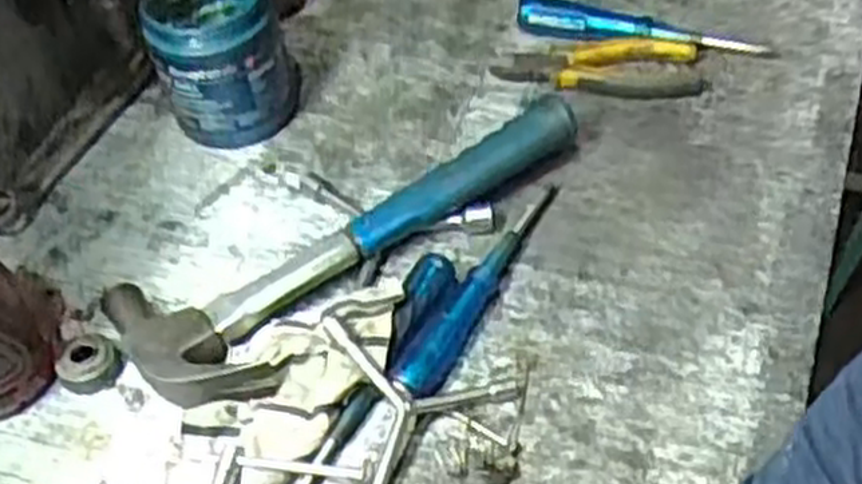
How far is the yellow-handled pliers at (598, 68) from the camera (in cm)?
77.8
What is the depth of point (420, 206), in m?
0.655
